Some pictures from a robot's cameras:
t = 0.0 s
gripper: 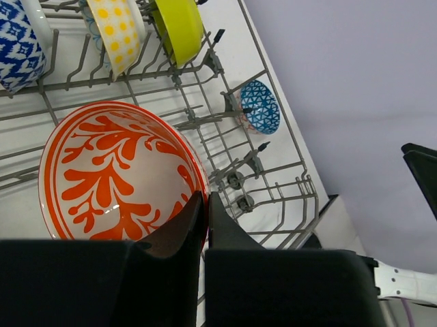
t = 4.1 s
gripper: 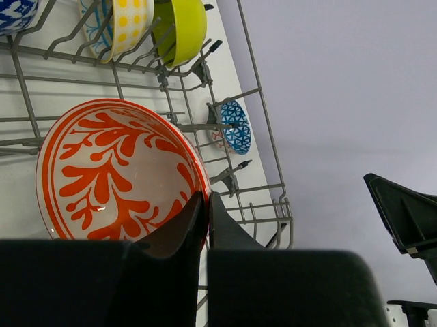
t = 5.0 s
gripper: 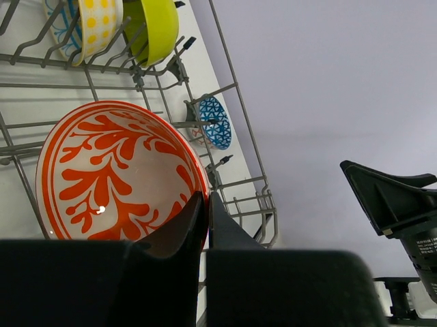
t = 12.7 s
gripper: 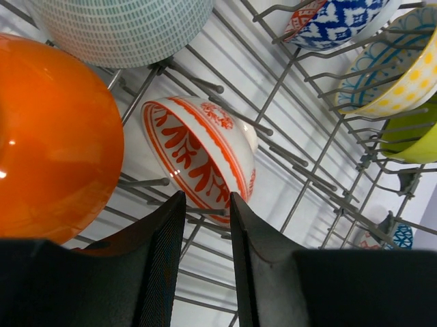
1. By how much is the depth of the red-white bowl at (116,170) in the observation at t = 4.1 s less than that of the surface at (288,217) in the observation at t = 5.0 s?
60.7 cm
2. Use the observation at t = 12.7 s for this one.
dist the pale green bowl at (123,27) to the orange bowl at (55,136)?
6.3 cm
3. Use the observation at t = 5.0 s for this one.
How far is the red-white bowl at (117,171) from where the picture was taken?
18.6 cm
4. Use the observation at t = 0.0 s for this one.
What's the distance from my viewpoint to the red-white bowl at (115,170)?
19.0 cm
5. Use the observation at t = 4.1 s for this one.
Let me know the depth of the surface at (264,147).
76.9 cm
